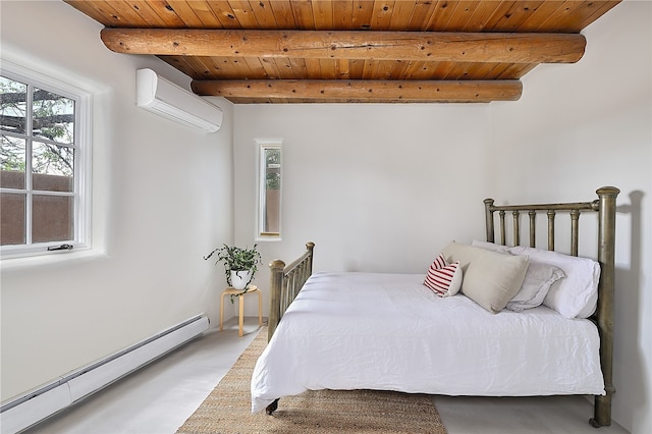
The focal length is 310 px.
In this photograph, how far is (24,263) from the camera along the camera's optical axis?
1.64 meters

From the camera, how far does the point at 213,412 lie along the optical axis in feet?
6.13

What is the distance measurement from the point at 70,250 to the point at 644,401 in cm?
338

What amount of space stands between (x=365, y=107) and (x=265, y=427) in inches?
120

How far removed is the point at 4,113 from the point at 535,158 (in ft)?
11.9

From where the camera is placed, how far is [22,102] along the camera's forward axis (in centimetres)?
172

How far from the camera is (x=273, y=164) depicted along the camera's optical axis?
12.1 feet

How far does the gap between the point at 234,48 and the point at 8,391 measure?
91.0 inches

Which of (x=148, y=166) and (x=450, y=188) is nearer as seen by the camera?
(x=148, y=166)

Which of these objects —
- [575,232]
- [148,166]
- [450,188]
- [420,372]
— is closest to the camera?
[420,372]

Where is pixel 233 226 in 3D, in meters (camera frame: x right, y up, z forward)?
(-1.06, -0.11, 3.61)

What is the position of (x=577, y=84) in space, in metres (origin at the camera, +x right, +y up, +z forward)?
(1.77, 0.94, 2.20)

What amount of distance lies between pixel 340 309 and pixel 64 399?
1649 millimetres

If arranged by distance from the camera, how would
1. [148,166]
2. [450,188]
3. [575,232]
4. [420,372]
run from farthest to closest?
1. [450,188]
2. [148,166]
3. [575,232]
4. [420,372]

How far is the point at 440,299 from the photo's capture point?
2.13m

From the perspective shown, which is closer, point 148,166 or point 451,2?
point 451,2

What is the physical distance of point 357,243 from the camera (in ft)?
11.5

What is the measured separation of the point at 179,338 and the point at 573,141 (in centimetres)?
342

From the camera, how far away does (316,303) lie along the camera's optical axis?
200 cm

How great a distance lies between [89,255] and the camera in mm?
1988

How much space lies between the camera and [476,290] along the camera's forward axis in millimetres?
2010

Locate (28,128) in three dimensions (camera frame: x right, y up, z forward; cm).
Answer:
(-166, 49, 174)

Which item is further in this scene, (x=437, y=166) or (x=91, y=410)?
(x=437, y=166)
